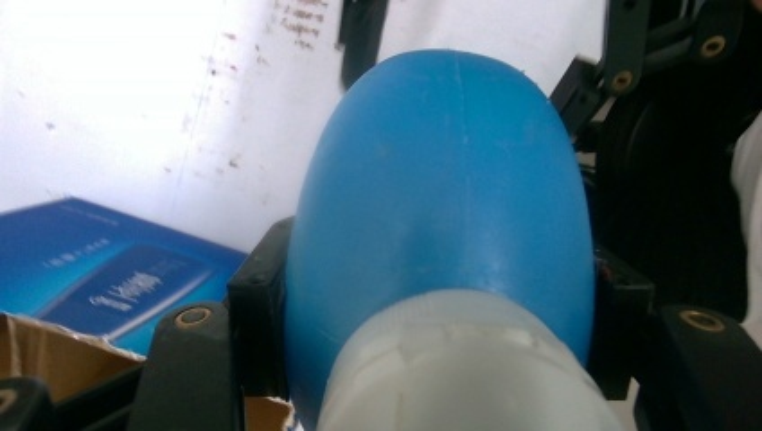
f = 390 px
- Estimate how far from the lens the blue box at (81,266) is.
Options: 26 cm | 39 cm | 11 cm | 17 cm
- 26 cm
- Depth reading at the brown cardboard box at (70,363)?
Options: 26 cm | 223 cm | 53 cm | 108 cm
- 26 cm
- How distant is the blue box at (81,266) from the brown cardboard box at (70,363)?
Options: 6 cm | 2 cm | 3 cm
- 6 cm
